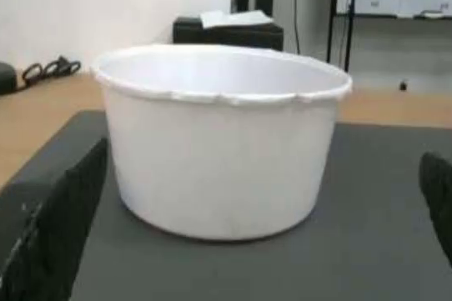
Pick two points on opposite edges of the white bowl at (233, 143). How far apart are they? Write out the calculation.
Actual size ≈ 18.5 cm
Edges: (108, 137), (329, 148)
Size in pixels = √((329 − 108)² + (148 − 137)²) = 221 px
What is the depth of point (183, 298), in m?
0.279
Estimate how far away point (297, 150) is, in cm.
31.8
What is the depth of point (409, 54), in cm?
309.7
